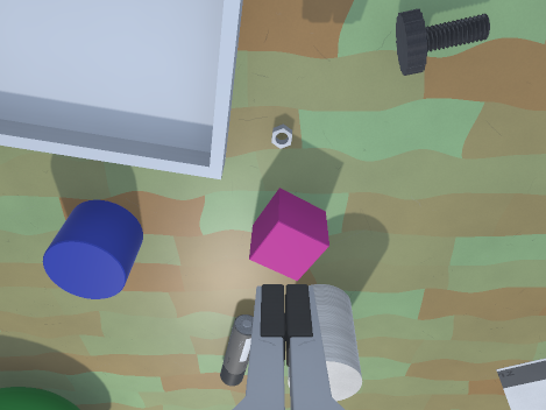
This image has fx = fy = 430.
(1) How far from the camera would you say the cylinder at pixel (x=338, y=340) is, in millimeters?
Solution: About 243 millimeters
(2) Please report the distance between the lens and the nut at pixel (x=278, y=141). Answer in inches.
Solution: About 8.5 inches
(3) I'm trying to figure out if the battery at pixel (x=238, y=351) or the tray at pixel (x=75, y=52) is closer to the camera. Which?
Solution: The tray
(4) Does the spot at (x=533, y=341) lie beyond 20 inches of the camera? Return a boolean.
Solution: False
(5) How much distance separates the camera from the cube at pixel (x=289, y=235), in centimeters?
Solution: About 21.6 centimeters
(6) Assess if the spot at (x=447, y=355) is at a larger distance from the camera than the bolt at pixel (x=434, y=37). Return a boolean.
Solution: True
